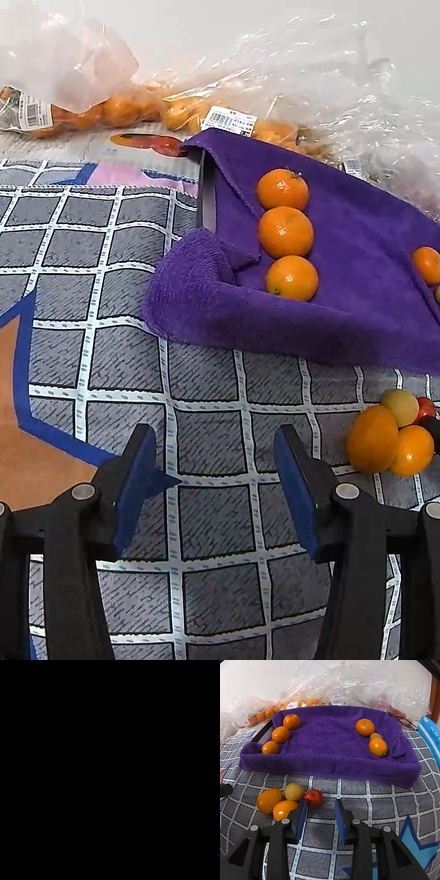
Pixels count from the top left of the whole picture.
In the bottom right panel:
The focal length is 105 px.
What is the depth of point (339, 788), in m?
0.145
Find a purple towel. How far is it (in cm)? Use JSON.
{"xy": [328, 748], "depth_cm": 18.8}
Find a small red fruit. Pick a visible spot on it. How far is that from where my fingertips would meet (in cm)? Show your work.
Where the fingertips would meet: at (321, 804), depth: about 12.9 cm
Small red fruit: at (314, 798), depth: about 11.7 cm
Forward = object depth - fingertip depth = 11.7 - 12.9 = -1.2 cm
Right of the fingertips: about -0.8 cm
Down from the fingertips: about -1.0 cm
Total distance = sqrt(forward^2 + right^2 + down^2) = sqrt((-1.2)^2 + (-0.8)^2 + (-1.0)^2) = 1.8 cm
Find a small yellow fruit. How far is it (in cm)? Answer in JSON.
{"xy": [376, 737], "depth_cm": 16.8}
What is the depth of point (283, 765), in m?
0.152
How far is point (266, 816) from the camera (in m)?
0.130
